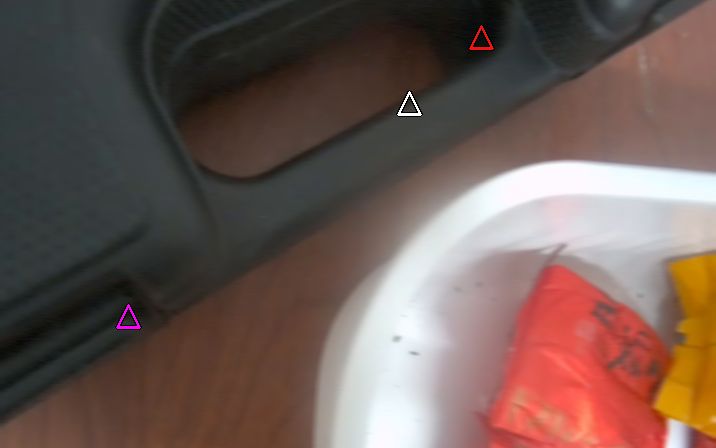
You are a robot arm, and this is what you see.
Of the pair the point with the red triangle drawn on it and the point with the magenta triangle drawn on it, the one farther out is the point with the red triangle drawn on it.
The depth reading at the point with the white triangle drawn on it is 105 millimeters.
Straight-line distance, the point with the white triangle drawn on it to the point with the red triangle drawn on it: 34 millimeters.
